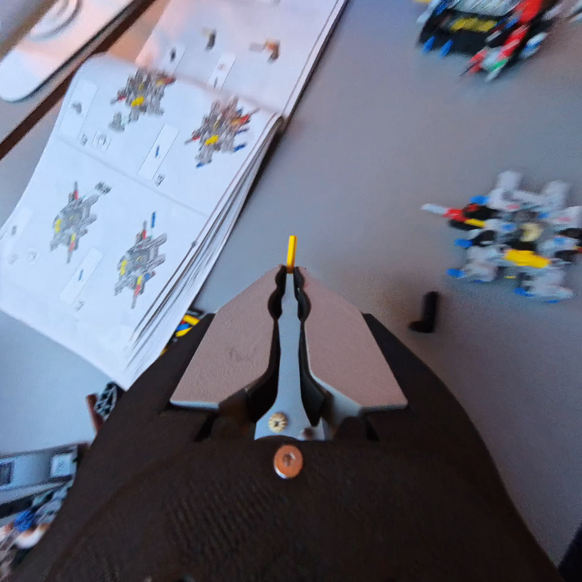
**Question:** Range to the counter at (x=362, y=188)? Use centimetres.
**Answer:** 21

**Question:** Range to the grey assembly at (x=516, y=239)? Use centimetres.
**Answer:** 17

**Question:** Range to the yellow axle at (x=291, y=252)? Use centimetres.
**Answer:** 15

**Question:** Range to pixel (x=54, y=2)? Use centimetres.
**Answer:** 23

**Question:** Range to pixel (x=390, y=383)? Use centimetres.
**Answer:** 7

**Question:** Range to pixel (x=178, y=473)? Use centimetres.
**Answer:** 5

